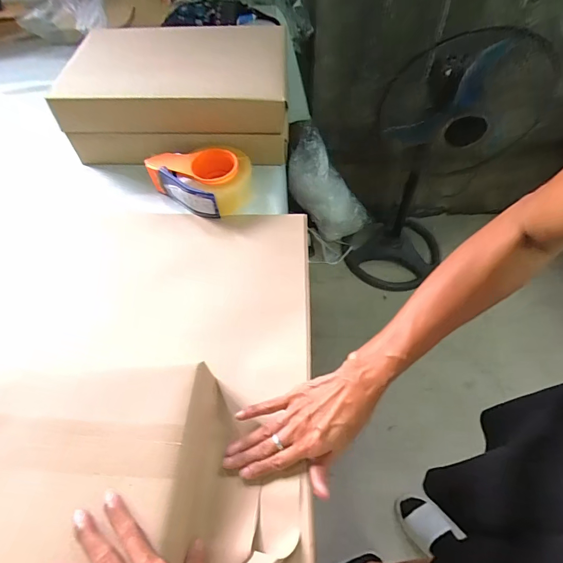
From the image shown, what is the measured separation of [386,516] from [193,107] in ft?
4.09

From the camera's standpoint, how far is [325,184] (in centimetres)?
147.2

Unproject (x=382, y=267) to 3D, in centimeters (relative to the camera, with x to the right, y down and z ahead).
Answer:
(44.4, -6.2, 161.1)

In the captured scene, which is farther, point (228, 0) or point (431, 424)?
point (431, 424)

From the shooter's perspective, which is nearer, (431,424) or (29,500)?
(29,500)

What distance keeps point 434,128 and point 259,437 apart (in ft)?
3.25

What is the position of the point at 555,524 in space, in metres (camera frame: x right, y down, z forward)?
(0.276, 0.244, 0.369)

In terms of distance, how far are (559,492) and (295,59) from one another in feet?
4.35

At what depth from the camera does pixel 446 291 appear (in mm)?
358

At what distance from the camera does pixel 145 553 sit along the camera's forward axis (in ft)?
0.97

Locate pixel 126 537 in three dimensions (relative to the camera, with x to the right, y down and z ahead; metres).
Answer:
(-0.127, 0.211, 0.301)

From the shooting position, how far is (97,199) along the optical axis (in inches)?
26.79

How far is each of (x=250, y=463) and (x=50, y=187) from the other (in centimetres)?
66.7

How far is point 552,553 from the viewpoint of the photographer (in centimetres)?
36.4

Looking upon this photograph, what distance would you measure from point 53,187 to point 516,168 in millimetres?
1837

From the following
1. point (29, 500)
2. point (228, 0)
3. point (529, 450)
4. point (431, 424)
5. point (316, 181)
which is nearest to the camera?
point (29, 500)

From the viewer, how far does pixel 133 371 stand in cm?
38.9

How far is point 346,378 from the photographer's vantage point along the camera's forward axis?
37.6cm

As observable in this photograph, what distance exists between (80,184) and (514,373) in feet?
4.89

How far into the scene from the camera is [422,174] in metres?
1.26

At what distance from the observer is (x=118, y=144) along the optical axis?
0.66 metres

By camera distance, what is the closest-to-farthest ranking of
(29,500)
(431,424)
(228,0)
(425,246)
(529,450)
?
(29,500), (529,450), (228,0), (431,424), (425,246)

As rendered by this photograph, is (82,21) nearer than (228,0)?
Yes
